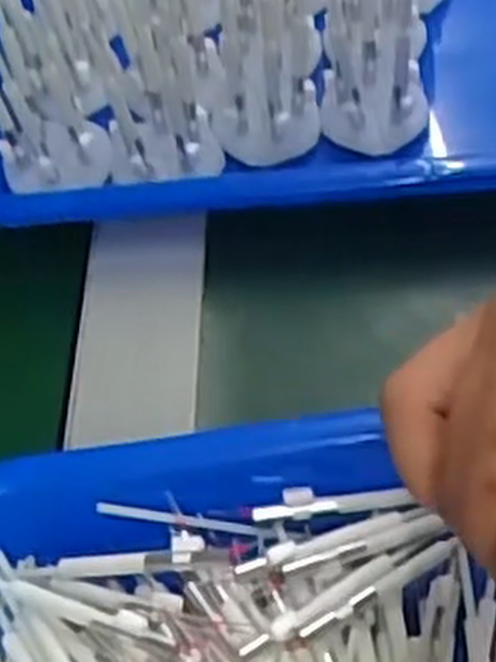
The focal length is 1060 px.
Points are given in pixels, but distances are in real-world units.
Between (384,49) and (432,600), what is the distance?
0.684ft

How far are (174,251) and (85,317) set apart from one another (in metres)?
0.04

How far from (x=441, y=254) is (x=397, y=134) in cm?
4.7

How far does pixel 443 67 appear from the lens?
1.334 feet

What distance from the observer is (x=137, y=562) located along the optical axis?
28.1 centimetres

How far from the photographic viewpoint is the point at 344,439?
11.33 inches

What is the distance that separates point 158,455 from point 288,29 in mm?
188

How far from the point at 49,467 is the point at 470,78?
22.4 cm

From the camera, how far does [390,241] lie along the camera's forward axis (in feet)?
1.22

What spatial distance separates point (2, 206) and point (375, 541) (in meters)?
0.16

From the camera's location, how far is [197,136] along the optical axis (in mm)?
376

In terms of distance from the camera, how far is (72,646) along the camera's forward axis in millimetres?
272

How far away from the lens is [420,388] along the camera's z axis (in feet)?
0.77

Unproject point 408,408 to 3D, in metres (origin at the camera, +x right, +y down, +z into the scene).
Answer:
(0.035, 0.017, 0.232)

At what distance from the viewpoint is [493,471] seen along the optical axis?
18.7 centimetres

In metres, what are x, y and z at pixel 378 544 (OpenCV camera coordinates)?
(0.035, 0.057, 0.281)

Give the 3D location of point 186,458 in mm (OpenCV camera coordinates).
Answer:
(-16, 35, 292)

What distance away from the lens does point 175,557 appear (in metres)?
0.28
